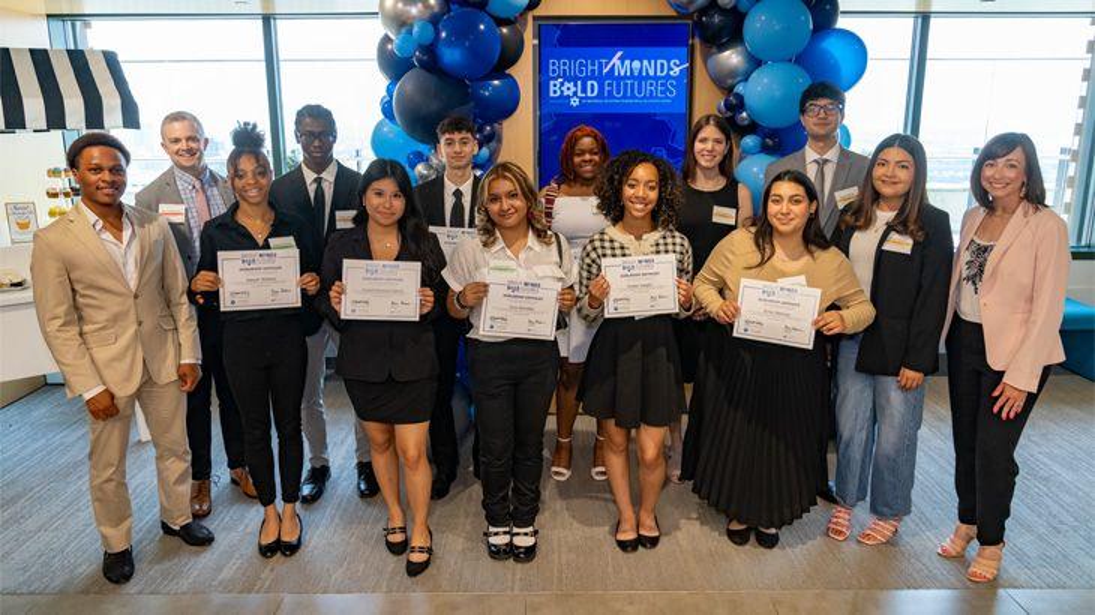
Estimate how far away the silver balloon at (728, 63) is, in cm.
394.5
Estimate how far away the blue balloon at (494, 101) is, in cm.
398.6
